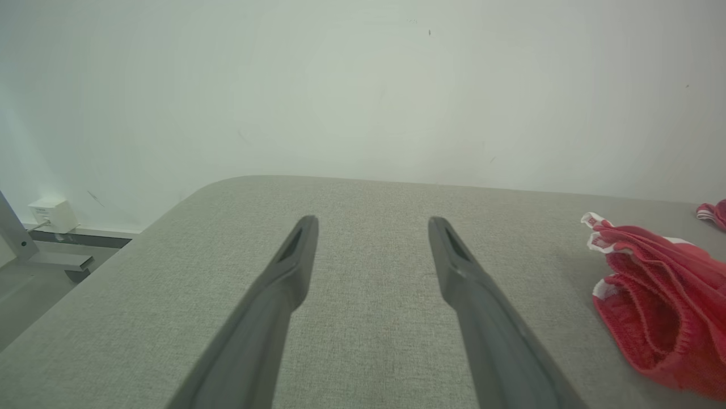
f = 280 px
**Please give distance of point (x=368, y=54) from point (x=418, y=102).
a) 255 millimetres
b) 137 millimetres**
b)

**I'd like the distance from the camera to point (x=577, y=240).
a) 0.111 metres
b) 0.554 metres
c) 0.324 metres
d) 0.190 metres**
c)

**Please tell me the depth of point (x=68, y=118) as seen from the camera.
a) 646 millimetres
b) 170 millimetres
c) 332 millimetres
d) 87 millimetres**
a)

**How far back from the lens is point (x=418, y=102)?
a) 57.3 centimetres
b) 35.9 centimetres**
a)

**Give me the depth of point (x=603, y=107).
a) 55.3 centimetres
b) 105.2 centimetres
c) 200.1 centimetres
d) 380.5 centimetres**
a)

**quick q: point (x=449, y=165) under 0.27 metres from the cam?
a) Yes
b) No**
b)

